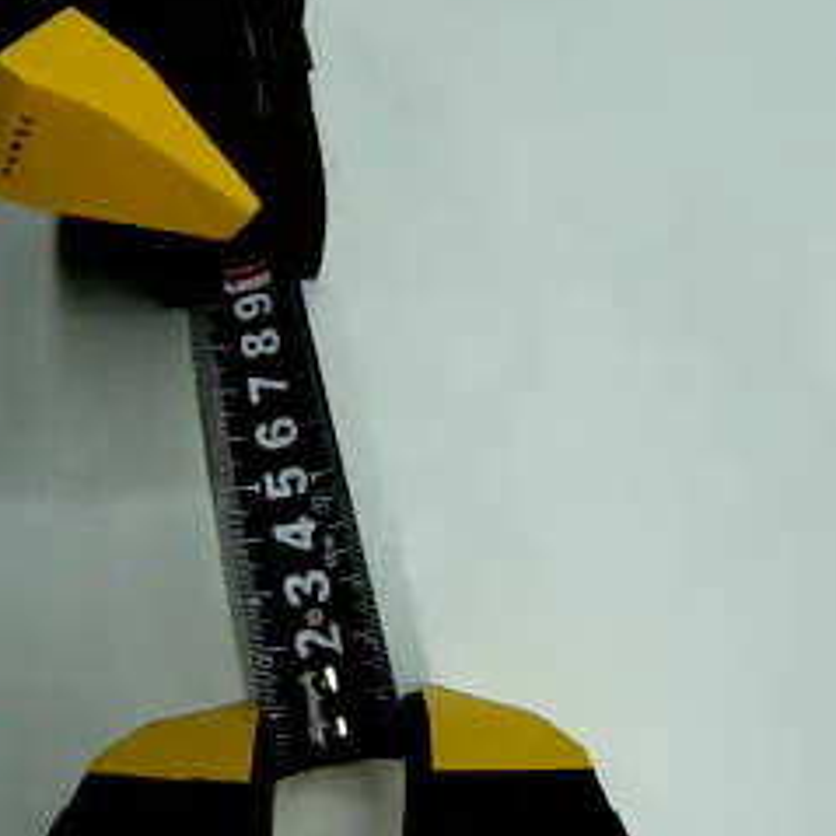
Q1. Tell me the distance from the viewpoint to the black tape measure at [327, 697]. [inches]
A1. 4.2 inches

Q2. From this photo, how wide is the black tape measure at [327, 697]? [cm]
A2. 2.3 centimeters

